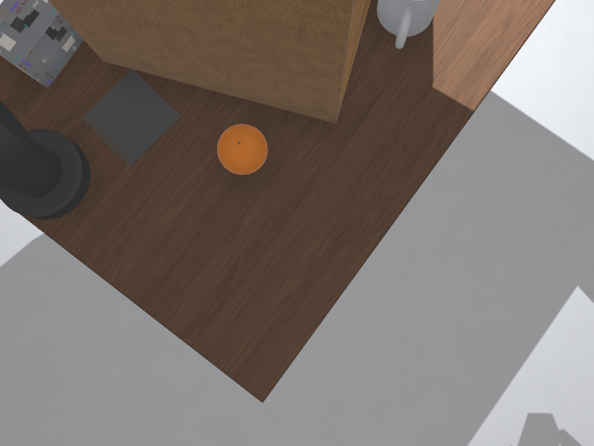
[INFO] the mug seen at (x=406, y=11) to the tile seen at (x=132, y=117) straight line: 369 millimetres
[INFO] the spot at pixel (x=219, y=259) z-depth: 719 millimetres
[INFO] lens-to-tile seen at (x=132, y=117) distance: 742 millimetres
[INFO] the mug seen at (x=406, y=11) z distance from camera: 667 millimetres
